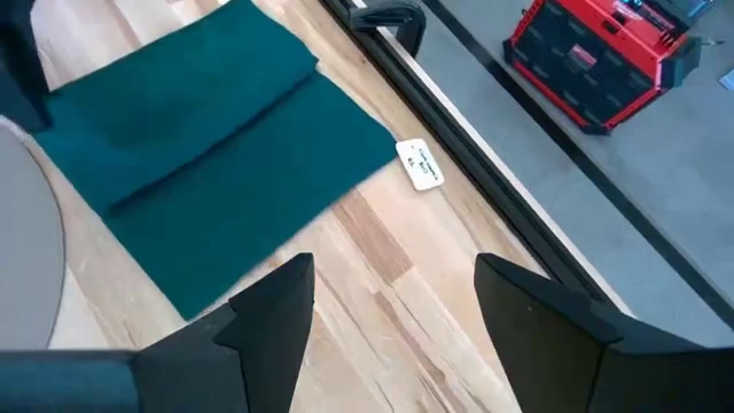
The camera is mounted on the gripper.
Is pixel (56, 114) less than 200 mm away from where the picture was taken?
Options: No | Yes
No
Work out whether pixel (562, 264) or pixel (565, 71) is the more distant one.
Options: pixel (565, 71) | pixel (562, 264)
pixel (565, 71)
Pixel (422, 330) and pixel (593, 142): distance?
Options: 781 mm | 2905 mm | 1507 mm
1507 mm
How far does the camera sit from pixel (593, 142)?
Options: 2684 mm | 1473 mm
1473 mm
